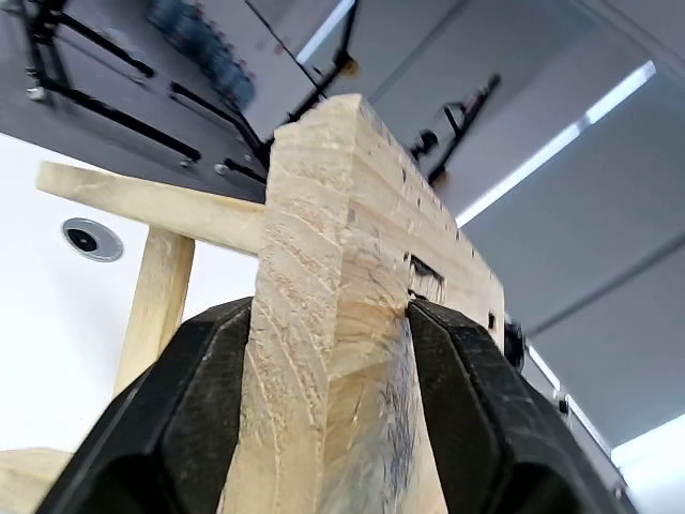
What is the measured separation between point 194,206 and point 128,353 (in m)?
0.079

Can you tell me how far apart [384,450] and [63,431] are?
0.247 metres

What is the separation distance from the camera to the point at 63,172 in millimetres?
140

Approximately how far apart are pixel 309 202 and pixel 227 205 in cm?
3.9

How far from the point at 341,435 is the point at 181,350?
0.130ft

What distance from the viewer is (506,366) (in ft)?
0.210

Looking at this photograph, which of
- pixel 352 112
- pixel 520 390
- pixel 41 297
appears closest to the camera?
pixel 520 390

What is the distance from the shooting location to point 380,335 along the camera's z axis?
8.8 centimetres

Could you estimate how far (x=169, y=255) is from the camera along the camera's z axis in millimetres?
132

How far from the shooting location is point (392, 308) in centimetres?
9.5

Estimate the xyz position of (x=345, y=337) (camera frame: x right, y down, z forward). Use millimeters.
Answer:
(1, 13, 75)

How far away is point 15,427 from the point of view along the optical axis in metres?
0.202

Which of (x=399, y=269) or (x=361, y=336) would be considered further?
(x=399, y=269)

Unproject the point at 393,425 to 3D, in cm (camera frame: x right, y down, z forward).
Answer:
(1.5, 4.3, 9.6)

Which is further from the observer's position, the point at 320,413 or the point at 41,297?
the point at 41,297

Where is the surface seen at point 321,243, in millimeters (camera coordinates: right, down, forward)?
(-5, -9, 77)

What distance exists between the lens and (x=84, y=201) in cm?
13.5

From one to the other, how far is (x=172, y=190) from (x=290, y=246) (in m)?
0.064

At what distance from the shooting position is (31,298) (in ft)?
0.844

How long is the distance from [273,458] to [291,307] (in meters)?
0.034

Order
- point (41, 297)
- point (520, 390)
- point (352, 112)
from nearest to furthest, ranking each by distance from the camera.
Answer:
point (520, 390)
point (352, 112)
point (41, 297)

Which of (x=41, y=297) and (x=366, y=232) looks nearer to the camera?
(x=366, y=232)

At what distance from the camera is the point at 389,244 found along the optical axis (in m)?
0.095
